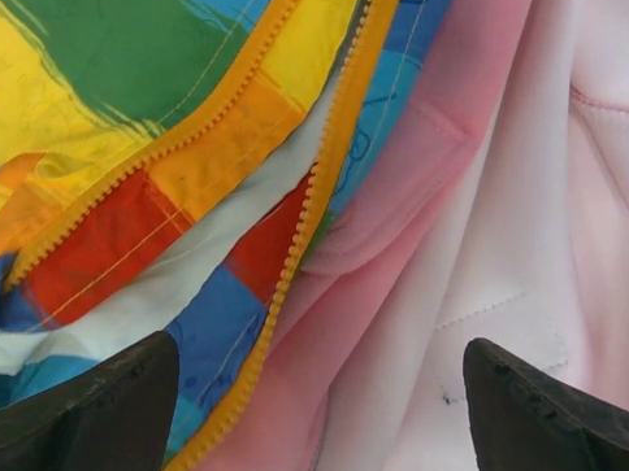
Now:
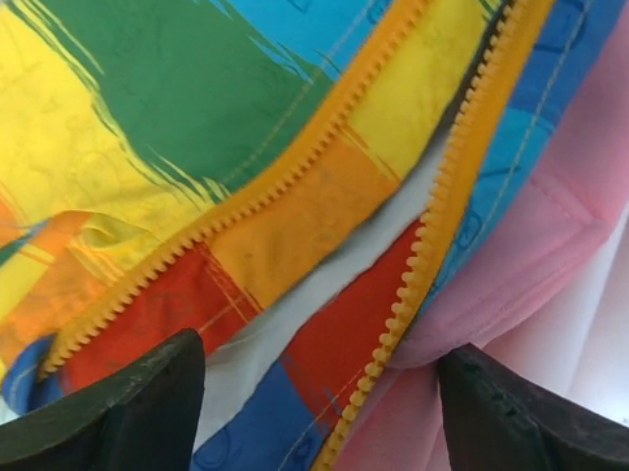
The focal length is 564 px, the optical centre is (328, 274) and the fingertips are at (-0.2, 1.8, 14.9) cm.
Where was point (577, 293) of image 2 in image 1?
[457, 196]
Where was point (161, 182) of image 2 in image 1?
[105, 125]
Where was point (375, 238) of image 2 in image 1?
[288, 158]
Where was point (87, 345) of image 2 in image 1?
[46, 259]
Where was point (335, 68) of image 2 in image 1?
[249, 21]
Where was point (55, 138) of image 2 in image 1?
[7, 93]
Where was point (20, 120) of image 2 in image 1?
out of view
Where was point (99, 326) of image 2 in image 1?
[56, 242]
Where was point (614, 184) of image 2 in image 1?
[477, 106]
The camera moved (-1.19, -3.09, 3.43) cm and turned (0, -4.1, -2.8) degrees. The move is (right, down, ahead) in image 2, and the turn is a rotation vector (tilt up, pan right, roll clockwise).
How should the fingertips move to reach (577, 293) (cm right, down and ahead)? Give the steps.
Match in image 1: (457, 196)
Lens distortion: small
With the camera's turn undone = (457, 196) rotated by (0, 4.1, 2.8) degrees = (504, 202)
Parallax in y = 202 − 293 = -91 px
Pixels from centre = 202 − 274 = -72 px
Depth = (focal length × move down − pixels from centre × move ahead) ÷ parallax = (564 × (-3.09) − (-72) × 3.43) ÷ (-91) = (-1742.76 − (-246.96)) ÷ (-91) = -1495.8 ÷ (-91) = 16.4 cm
Right of the camera = (x − centre x) × depth ÷ focal length = (577 − 328) × 16.4 ÷ 564 = 7.2 cm
Down from the camera = (y − centre y) × depth ÷ focal length = (293 − 274) × 16.4 ÷ 564 = 0.6 cm
Offset = (right, down, depth) − fingertips = (7.2, 0.6, 16.4) − (-0.2, 1.8, 14.9) = (7.4, -1.2, 1.5) cm
If I closed now, would that point be between the fingertips? no
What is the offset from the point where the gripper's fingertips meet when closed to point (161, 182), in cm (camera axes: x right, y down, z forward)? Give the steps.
Match in image 1: (105, 125)
Lens distortion: small
With the camera's turn undone = (105, 125) rotated by (0, 4.1, 2.8) degrees = (158, 119)
Parallax in y = 119 − 182 = -63 px
Pixels from centre = 119 − 274 = -155 px
Depth = (focal length × move down − pixels from centre × move ahead) ÷ parallax = (564 × (-3.09) − (-155) × 3.43) ÷ (-63) = (-1742.76 − (-531.65)) ÷ (-63) = -1211.11 ÷ (-63) = 19.2 cm
Right of the camera = (x − centre x) × depth ÷ focal length = (161 − 328) × 19.2 ÷ 564 = -5.7 cm
Down from the camera = (y − centre y) × depth ÷ focal length = (182 − 274) × 19.2 ÷ 564 = -3.1 cm
Offset = (right, down, depth) − fingertips = (-5.7, -3.1, 19.2) − (-0.2, 1.8, 14.9) = (-5.5, -4.9, 4.3) cm
If I closed now, would that point be between the fingertips? no
